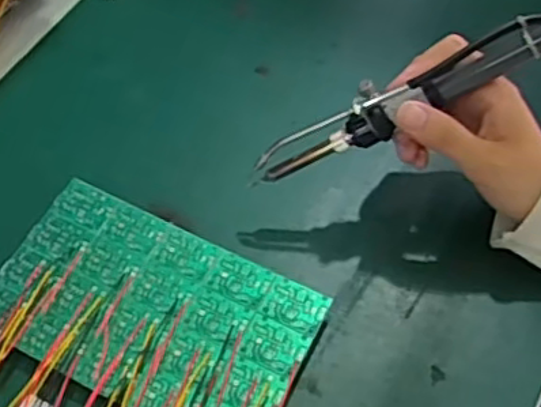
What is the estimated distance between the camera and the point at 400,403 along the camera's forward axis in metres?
0.418

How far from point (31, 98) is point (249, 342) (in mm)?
232

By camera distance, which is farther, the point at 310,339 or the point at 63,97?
the point at 63,97

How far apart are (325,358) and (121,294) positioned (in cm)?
11.8

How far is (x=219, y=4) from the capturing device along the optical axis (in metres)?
0.565

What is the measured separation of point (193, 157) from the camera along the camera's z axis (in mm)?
506

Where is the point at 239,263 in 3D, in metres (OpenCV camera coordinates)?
(-0.017, 0.034, 0.441)

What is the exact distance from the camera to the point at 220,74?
0.531 m

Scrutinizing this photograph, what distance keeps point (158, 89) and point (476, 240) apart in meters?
0.228

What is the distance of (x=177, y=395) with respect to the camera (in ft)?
1.319

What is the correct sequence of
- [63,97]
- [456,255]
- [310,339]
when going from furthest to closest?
[63,97], [456,255], [310,339]

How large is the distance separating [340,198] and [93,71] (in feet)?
0.633

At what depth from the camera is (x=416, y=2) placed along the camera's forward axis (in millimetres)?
576

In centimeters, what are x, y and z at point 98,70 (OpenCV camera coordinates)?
(-11.9, -9.2, 53.0)

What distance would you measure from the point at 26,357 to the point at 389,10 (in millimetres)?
352

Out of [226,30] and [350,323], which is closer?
[350,323]

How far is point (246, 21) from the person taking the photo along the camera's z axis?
0.554 meters

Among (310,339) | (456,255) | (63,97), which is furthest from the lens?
(63,97)

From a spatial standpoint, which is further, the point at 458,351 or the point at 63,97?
the point at 63,97

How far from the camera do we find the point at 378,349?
1.418 feet

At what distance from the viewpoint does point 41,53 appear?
0.547 meters

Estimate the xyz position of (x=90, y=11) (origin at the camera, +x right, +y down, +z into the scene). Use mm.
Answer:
(-133, -141, 564)

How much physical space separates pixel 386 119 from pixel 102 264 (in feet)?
0.588
